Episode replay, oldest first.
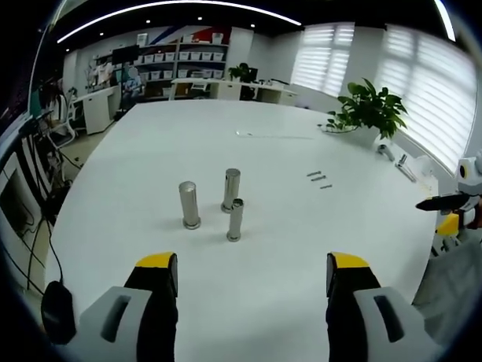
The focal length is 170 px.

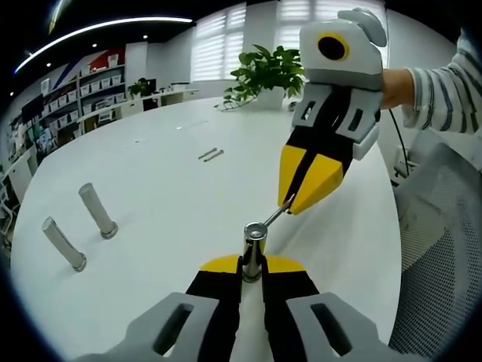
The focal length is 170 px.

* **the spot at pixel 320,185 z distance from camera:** 10.1 centimetres.
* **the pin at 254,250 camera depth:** 9.8 centimetres.
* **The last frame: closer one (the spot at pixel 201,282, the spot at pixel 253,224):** The spot at pixel 201,282.
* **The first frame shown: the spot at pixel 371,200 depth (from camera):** 31.6 centimetres.
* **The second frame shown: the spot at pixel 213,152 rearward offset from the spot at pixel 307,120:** 19.8 centimetres.
